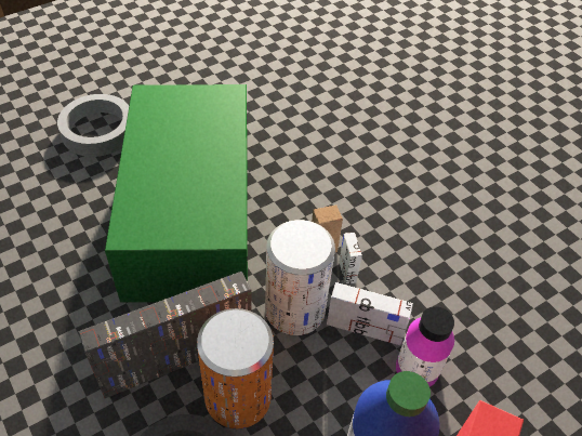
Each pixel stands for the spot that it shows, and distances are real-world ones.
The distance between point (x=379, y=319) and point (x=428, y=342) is 7.3 cm.
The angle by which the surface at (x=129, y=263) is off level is 90 deg.
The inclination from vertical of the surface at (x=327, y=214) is 90 deg.
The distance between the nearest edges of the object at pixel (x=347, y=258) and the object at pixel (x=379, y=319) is 3.8 cm.
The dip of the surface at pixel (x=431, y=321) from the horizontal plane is 0 deg.
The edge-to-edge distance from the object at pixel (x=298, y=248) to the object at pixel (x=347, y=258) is 3.5 cm.
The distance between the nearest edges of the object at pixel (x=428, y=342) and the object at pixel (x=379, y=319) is 0.8 cm.
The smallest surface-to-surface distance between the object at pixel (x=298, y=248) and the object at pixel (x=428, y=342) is 8.7 cm.
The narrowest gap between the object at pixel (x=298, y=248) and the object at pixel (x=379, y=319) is 0.4 cm.
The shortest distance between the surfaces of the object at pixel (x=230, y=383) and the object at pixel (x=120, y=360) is 2.2 cm.
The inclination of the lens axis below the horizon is 50 deg.
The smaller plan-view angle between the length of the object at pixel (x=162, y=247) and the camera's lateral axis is 87 deg.
